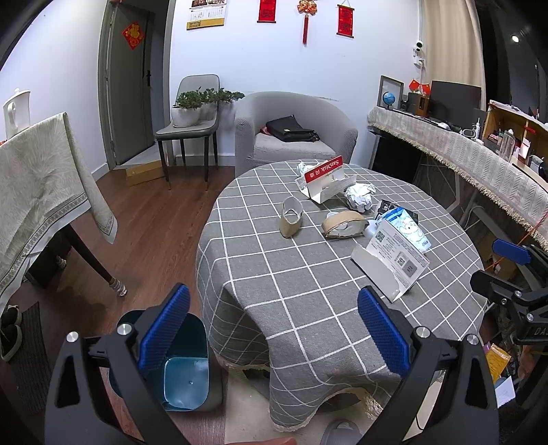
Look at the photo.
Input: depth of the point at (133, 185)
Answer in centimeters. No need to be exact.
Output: Approx. 146cm
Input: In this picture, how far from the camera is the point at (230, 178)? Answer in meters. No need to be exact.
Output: Approx. 1.57m
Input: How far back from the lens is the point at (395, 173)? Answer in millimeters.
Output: Approx. 1505mm
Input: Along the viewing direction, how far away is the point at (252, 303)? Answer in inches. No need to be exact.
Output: Approx. 7in
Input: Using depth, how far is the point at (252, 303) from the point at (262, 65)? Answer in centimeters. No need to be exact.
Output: Approx. 172cm
